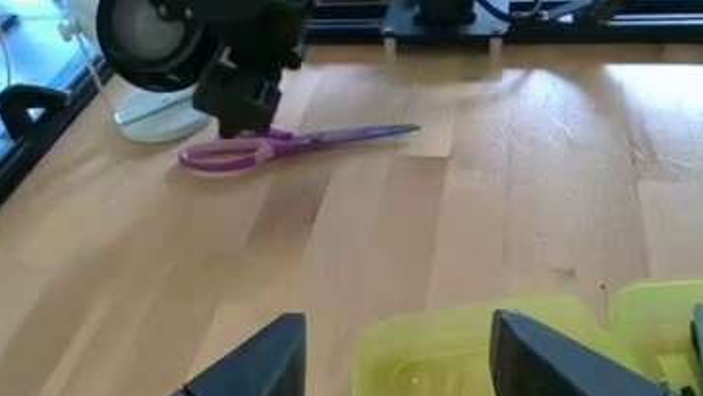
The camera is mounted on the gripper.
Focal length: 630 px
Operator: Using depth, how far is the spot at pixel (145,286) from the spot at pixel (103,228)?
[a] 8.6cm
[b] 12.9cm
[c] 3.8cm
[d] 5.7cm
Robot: [a]
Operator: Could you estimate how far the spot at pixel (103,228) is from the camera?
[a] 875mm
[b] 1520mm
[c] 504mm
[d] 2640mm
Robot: [c]
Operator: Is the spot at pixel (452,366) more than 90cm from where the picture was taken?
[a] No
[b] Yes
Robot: [a]
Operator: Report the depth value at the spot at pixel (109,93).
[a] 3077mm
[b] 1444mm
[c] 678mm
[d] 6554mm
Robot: [c]
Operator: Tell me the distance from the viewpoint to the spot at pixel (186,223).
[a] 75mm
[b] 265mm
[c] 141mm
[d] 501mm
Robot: [d]
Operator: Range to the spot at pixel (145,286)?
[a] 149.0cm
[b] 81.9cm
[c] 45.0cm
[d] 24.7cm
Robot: [c]
